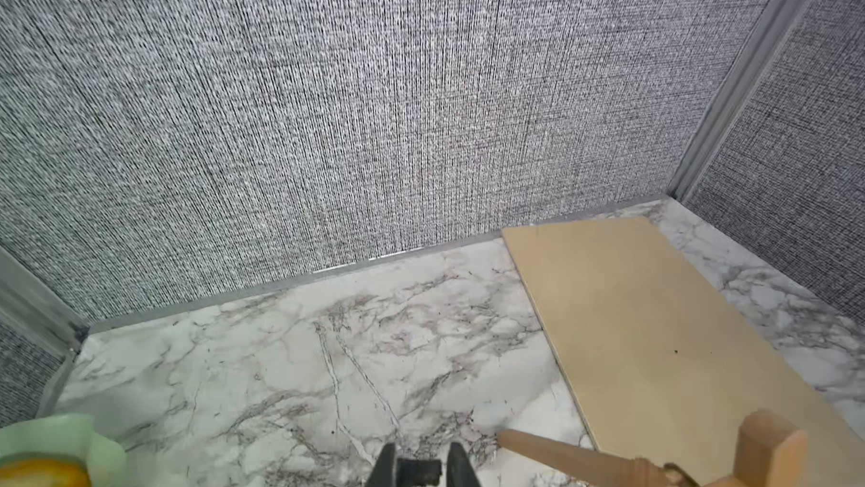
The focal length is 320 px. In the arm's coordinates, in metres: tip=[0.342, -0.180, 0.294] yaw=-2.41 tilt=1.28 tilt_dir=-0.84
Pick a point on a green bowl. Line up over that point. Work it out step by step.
Green bowl: at (62, 435)
Going straight down, the gripper lands at: (415, 456)
Error right in the picture ≈ -0.363 m
Error up in the picture ≈ 0.097 m
Picture right, in the arm's axes = (cos(yaw), sin(yaw)) = (cos(-2.41), sin(-2.41)) = (-0.744, -0.668)
Picture up, in the arm's axes = (-sin(yaw), cos(yaw)) = (0.668, -0.744)
Move = error right · picture right + error up · picture up = -0.363 · (-0.744, -0.668) + 0.097 · (0.668, -0.744) = (0.335, 0.170) m
New position = tip + move = (0.342, -0.180) + (0.335, 0.170) = (0.677, -0.010) m
Length of the move = √(0.335² + 0.170²) = 0.376 m
Lined up already (within 0.02 m)? 0.376 ≥ 0.02, so no
